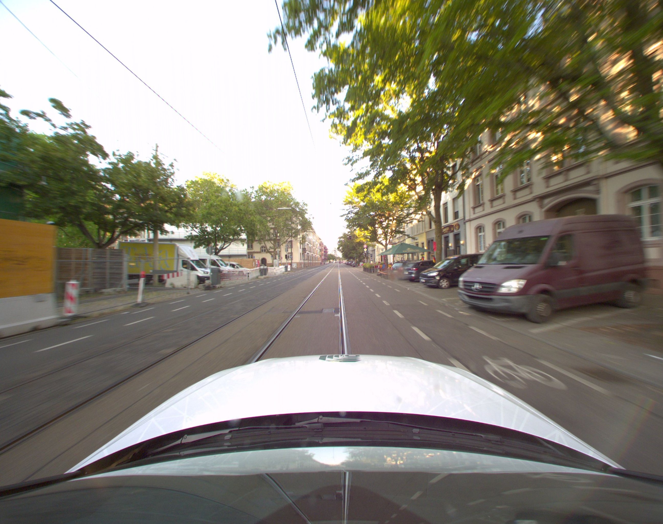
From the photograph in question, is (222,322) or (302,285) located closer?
(222,322)

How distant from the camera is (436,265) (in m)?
13.9

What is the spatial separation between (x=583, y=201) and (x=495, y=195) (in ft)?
19.1

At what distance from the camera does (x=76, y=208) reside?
13.4 meters

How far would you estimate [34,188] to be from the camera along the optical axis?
42.1 feet

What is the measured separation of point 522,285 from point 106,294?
730 inches

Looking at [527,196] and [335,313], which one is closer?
[335,313]

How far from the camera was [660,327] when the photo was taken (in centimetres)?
450

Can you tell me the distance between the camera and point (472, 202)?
63.6 ft

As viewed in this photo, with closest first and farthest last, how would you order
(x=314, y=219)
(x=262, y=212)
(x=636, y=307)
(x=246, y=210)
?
(x=636, y=307) → (x=246, y=210) → (x=262, y=212) → (x=314, y=219)

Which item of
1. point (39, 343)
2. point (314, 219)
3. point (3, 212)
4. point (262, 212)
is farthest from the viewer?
point (314, 219)

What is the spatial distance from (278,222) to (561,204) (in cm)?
4916

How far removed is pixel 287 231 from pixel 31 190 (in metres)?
49.1

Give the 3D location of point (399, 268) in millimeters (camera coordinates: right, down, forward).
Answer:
(4787, 559, 18835)

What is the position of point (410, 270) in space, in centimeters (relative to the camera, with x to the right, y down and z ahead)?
(494, 63, 1639)

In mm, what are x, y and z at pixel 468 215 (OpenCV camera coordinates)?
(10638, -3545, 19918)

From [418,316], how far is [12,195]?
67.5 feet

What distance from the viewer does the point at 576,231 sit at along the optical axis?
21.0 ft

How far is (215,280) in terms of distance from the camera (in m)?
17.5

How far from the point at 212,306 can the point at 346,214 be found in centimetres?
2431

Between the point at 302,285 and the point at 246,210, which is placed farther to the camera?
the point at 246,210

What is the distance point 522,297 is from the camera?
19.0ft

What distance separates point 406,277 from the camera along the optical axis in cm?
1688
